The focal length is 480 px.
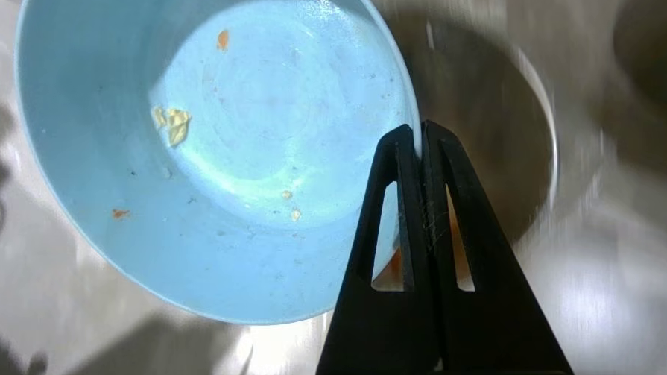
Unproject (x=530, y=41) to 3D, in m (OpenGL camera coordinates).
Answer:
(0.262, 0.194, -0.607)

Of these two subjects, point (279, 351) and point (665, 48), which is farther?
point (279, 351)

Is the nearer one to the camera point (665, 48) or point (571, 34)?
point (665, 48)

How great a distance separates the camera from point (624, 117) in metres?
0.578

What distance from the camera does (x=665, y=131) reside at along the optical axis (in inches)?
22.09

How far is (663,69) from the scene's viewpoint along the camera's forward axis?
47.6cm

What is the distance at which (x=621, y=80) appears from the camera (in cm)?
57.3

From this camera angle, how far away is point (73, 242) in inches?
26.64

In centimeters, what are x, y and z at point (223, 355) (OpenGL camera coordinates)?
(-13.4, -20.7, -62.5)

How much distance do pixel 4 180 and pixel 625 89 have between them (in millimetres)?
841

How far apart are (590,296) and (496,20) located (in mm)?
372

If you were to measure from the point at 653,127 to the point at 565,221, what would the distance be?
165 millimetres

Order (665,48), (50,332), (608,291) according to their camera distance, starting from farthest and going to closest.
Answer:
(50,332) → (608,291) → (665,48)

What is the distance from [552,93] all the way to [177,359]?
0.584 metres

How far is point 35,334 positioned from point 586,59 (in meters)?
0.805

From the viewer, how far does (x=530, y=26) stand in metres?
0.611

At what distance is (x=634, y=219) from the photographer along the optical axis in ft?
1.829

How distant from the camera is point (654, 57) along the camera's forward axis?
0.479 meters

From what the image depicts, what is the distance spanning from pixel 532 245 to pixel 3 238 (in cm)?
69.8

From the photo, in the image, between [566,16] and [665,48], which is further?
[566,16]

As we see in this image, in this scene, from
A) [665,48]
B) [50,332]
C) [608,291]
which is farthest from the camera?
[50,332]

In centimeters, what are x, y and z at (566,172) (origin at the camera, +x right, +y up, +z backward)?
(29.3, 1.9, -58.0)

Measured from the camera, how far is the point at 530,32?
24.00 inches
